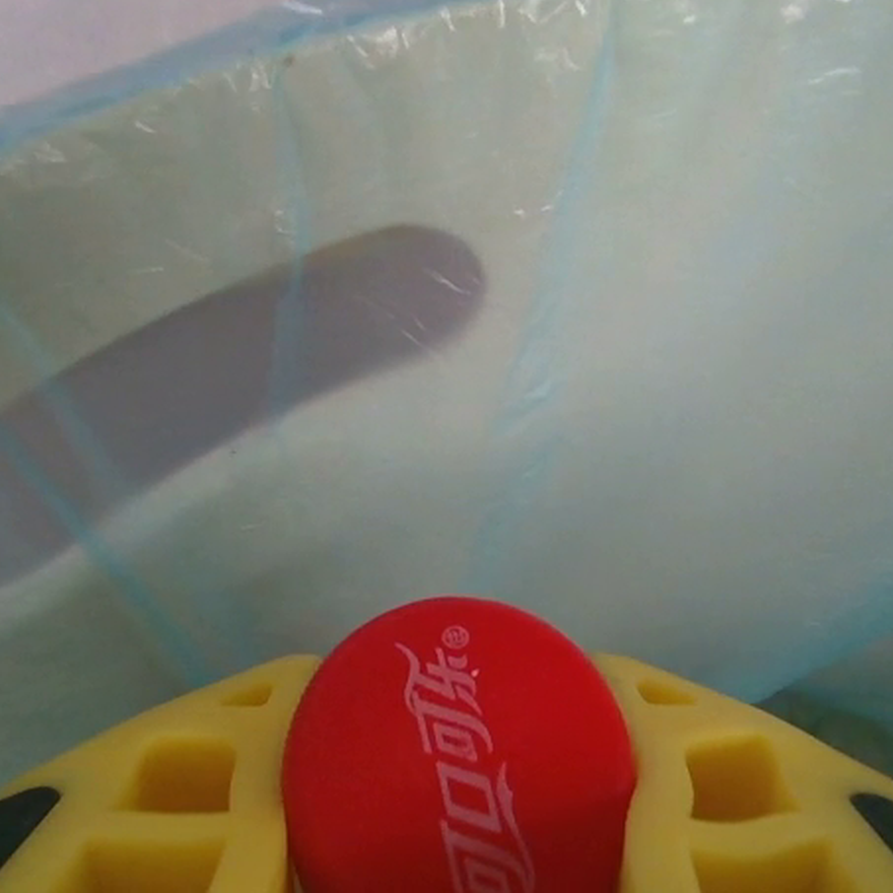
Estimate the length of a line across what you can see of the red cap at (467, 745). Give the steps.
Real span ≈ 3.0 cm
Opposite edges: (286, 745), (629, 745)
Span in the image = 629 − 286 = 343 px
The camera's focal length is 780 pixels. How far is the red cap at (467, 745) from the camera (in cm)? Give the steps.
Distance from the camera = focal length × real span / span in the image = 780 × 3.0 / 343 = 6.8 cm
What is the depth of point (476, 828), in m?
0.060
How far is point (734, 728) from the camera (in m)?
0.070
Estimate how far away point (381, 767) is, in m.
0.062
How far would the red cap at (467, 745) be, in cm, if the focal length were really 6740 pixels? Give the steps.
Distance from the camera = focal length × real span / span in the image = 6740 × 3.0 / 343 = 59.0 cm
